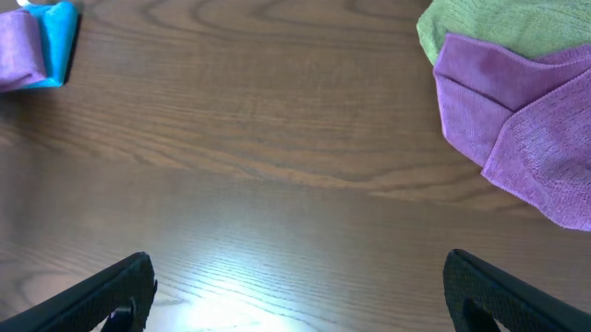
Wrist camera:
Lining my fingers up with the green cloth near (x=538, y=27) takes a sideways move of 256 millimeters to the right.
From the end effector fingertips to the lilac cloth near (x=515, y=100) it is 360 millimeters.
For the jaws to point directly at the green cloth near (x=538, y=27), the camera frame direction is up.
